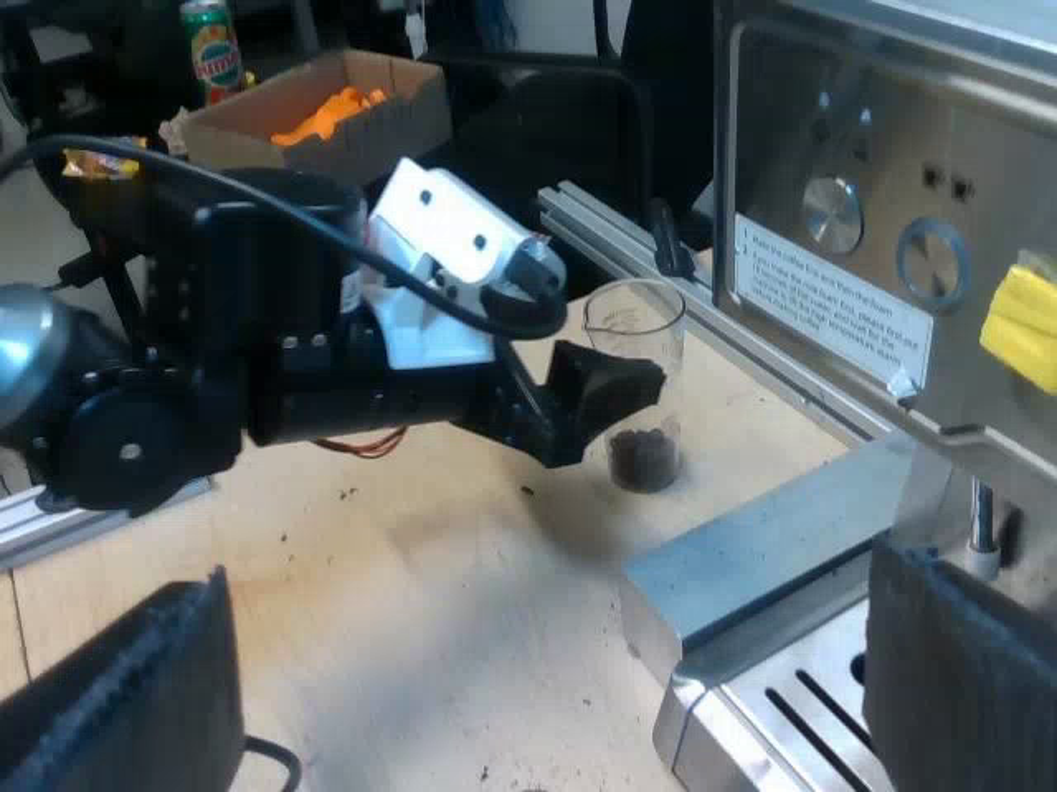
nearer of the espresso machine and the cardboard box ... espresso machine
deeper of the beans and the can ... can
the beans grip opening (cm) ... 4
